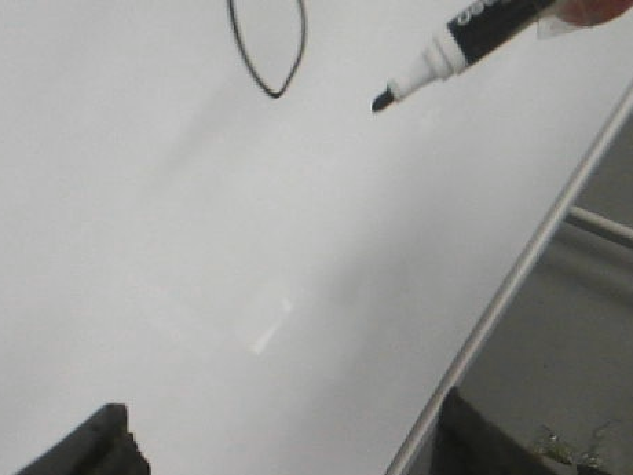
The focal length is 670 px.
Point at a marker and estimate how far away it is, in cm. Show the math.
Position in the image: (485, 24)
Opposite edges: (444, 26), (470, 64)
Apparent span = √((470 − 444)² + (64 − 26)²) = 46 px
True span ≈ 1.4 cm
Depth = focal length × true span ÷ apparent span = 670 × 1.4 ÷ 46 = 20.4 cm
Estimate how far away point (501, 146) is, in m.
0.465
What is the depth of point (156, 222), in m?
0.324
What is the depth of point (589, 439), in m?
1.100
